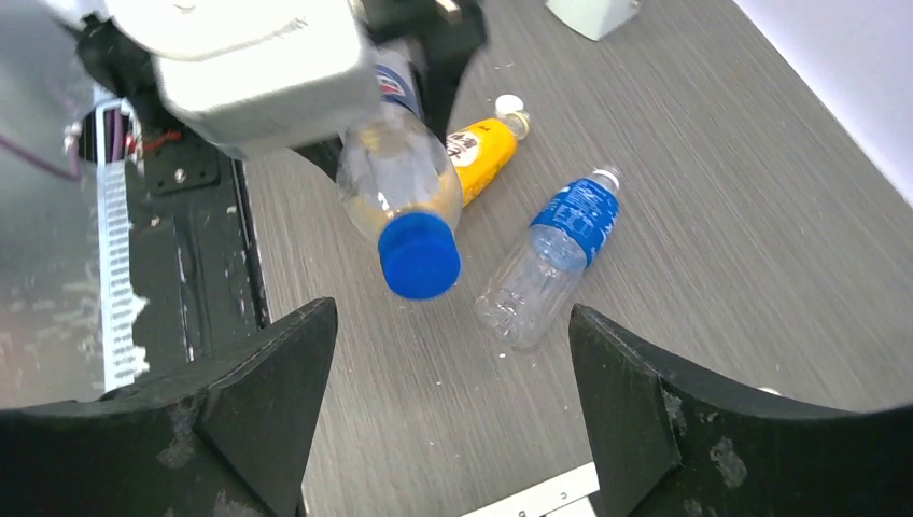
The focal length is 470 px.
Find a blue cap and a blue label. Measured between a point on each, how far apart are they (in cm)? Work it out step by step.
Blue cap: pixel (417, 245), depth ≈ 17.1 cm
Blue label: pixel (578, 212), depth ≈ 42.5 cm
Offset in the image plane ≈ 13.0 cm
Depth offset = 42.5 − 17.1 = 25.4 cm
Total distance = √(offset in the image plane² + depth offset²) = √(13.0² + 25.4²) = 28.5 cm
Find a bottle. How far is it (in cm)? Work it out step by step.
Pixel: (521, 301)
Edge pixels: (527, 231), (584, 270)
Apparent size = √((584 − 527)² + (270 − 231)²) = 69 px
Actual size ≈ 6.1 cm
Depth = focal length × actual size ÷ apparent size = 470 × 6.1 ÷ 69 = 41.6 cm
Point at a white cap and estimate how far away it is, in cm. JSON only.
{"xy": [508, 102], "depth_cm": 53.3}
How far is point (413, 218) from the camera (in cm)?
17.9
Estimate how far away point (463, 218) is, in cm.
48.2
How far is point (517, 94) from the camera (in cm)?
56.2
